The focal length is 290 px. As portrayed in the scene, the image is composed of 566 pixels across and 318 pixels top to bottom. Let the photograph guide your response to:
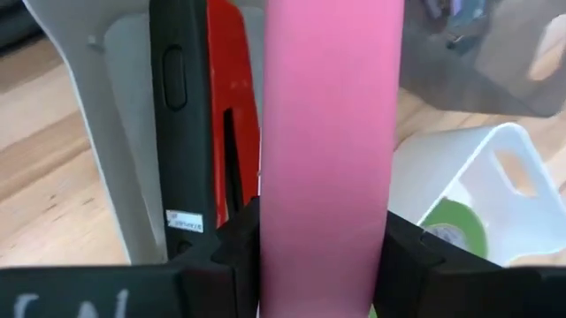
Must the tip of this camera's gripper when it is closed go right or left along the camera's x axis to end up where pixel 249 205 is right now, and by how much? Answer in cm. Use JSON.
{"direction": "left", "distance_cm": 2.2}

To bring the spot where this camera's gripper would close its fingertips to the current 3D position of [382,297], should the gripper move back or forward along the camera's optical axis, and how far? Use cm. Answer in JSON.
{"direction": "back", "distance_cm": 3.1}

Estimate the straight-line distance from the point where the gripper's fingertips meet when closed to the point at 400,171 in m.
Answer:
0.149

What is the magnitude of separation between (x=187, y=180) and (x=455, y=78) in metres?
0.194

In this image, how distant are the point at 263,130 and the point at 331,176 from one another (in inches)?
0.72

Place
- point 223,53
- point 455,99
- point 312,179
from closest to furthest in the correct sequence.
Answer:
point 312,179
point 223,53
point 455,99

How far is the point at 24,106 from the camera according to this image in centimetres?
16.6

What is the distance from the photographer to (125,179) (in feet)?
0.527

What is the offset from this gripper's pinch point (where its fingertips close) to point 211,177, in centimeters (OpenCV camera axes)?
(-4.9, -1.0, 4.3)

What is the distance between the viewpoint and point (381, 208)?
2.69 inches

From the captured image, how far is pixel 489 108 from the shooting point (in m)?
0.220

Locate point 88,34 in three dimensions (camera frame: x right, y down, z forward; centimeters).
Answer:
(-9.9, -6.5, 14.3)

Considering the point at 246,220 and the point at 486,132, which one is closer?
the point at 246,220

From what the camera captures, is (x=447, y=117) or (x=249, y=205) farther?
(x=447, y=117)

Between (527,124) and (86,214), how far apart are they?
0.434m

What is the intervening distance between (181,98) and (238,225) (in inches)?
3.89

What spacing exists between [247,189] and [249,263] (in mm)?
109

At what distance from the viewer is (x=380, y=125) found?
0.062m

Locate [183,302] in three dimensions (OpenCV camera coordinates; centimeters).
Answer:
(-1.3, 1.9, 3.8)

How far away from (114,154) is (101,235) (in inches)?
2.85

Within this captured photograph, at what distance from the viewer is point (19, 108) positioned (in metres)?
0.166

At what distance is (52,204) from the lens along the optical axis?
0.178 m

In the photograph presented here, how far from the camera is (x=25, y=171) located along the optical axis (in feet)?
0.560

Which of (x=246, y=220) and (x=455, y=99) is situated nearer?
(x=246, y=220)

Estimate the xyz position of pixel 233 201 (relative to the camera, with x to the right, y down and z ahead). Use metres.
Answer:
(-0.031, 0.024, 0.172)

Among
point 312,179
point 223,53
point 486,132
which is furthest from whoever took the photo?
point 486,132

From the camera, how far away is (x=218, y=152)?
15.4 cm
